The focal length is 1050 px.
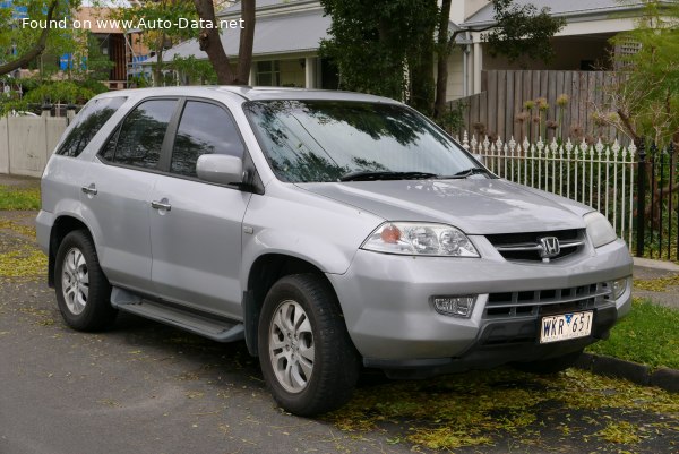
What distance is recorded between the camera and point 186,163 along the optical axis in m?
6.93

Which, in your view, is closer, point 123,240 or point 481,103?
point 123,240

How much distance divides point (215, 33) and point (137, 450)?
9.48 meters

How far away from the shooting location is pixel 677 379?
636 cm

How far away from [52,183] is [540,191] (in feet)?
12.7

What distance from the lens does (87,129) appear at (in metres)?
8.16

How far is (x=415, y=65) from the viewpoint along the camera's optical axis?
48.3 ft

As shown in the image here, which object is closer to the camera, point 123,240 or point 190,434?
point 190,434

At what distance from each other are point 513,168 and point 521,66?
29.6 feet

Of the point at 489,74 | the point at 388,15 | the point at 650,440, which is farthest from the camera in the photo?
the point at 489,74

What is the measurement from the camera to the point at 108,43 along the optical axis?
5509 cm

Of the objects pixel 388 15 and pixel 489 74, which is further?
pixel 489 74

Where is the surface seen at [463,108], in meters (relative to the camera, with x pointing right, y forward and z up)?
(2.03, 17.20, 1.95)

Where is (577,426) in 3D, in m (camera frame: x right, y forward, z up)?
(1.30, 5.71, -1.08)

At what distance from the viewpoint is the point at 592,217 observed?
6129mm

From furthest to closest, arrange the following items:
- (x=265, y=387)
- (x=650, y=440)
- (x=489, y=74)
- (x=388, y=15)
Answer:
(x=489, y=74) → (x=388, y=15) → (x=265, y=387) → (x=650, y=440)

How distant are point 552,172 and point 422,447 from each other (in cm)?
751

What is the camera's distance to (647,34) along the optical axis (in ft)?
43.6

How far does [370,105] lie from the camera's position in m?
7.24

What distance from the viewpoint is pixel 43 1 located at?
62.2 ft

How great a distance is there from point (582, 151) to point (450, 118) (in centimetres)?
420

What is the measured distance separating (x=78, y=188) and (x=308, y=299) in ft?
9.80

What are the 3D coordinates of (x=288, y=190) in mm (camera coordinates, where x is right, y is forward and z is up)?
(-294, 5988, 207)
